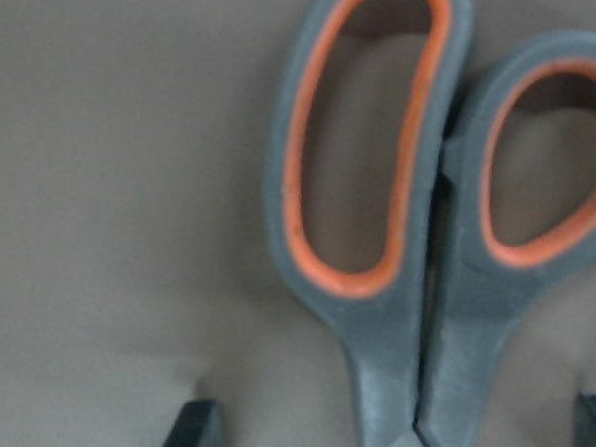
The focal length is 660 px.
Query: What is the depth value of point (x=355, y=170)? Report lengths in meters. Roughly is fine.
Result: Roughly 0.14 meters.
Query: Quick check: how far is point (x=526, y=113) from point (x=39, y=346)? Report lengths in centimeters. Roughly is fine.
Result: Best guess: 12 centimeters.
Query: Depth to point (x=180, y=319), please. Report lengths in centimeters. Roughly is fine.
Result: About 15 centimeters.
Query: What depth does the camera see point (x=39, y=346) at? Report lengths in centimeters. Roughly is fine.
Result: 15 centimeters from the camera.
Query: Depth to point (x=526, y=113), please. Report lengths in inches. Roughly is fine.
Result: Point (x=526, y=113) sits about 5 inches away.
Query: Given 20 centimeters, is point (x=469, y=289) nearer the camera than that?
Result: yep
